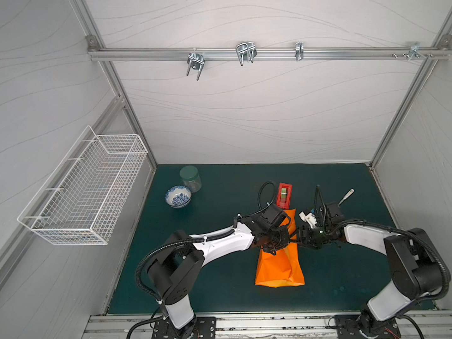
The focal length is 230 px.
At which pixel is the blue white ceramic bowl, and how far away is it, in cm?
(177, 196), 109.4 cm
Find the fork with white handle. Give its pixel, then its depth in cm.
(352, 190), 112.6 cm
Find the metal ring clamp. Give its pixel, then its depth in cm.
(299, 53), 80.5 cm
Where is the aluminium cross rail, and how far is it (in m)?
(97, 52), 0.791 m
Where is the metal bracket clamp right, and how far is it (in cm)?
(414, 50), 78.6 cm
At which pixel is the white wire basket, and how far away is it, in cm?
(82, 200), 70.0 cm
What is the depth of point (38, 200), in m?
0.598
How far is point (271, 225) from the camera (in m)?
0.692
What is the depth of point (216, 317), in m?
0.784
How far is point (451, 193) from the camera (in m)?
0.789
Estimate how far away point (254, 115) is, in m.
1.049
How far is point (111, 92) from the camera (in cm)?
91.8
